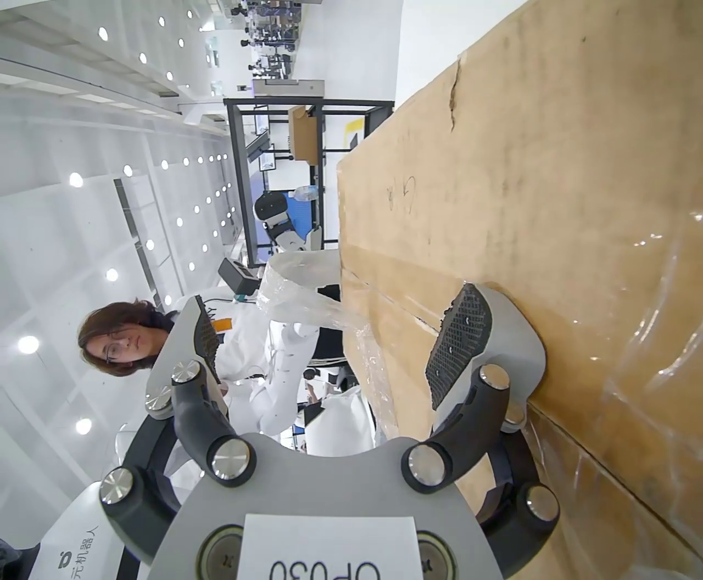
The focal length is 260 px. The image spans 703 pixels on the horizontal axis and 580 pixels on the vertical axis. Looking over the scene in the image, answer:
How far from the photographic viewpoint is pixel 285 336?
53.3cm
